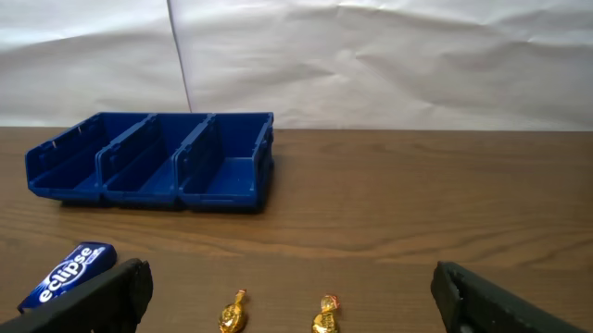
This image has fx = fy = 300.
To help someone find the blue mint pack located at (91, 259), should I tell them to look right of the gold candy located at (233, 317) in the image? no
If the blue mint pack located at (91, 259) and the gold candy located at (233, 317) were packed in a box in reverse order from how the photo shows them, which side would the gold candy located at (233, 317) be on, left or right? left
